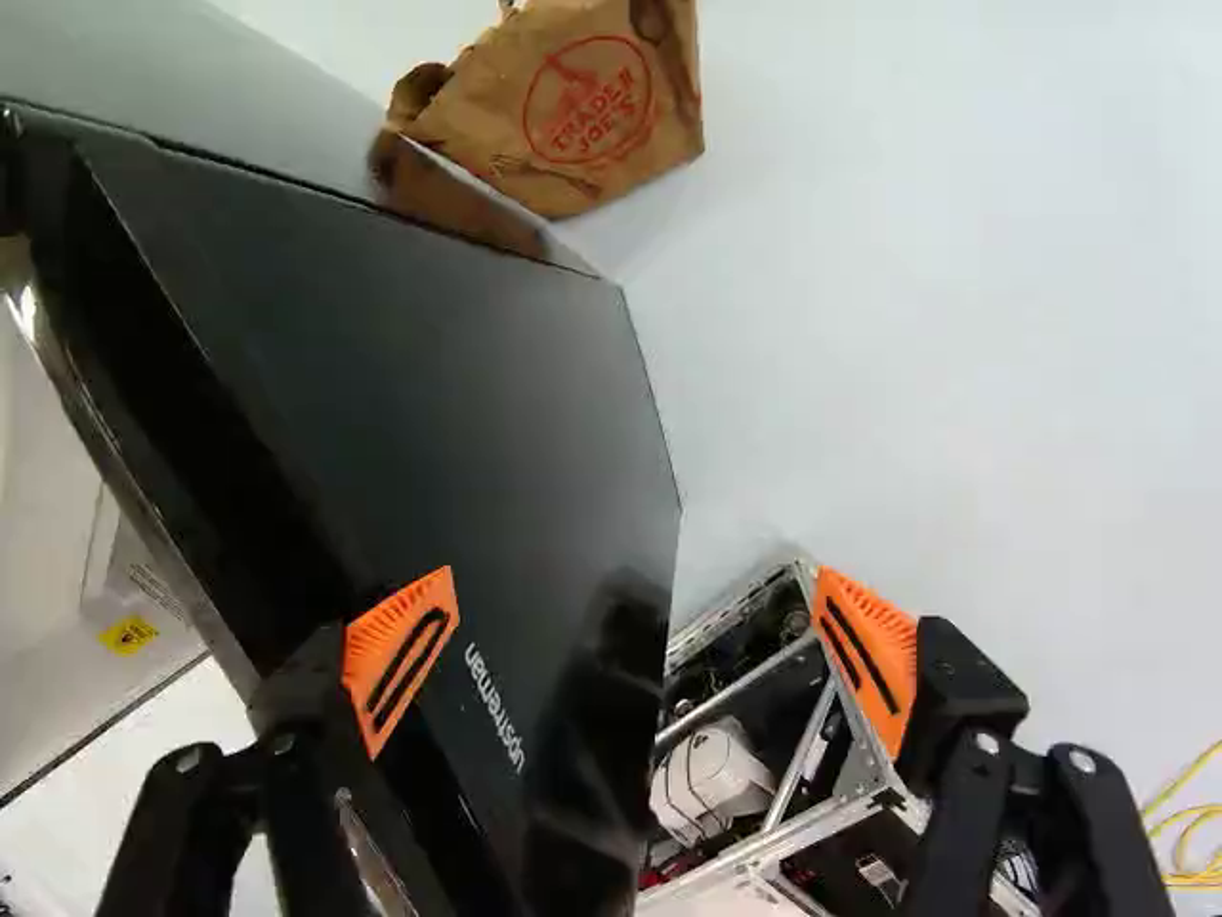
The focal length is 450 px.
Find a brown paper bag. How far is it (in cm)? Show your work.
Position in the image: (569, 104)
Edge pixels: (390, 107), (699, 107)
Span in the image = 699 − 390 = 309 px
Actual span ≈ 42.2 cm
Depth = focal length × actual span / span in the image = 450 × 42.2 / 309 = 61.5 cm
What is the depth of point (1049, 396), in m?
0.794
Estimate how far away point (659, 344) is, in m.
0.872
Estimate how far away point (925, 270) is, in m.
0.765
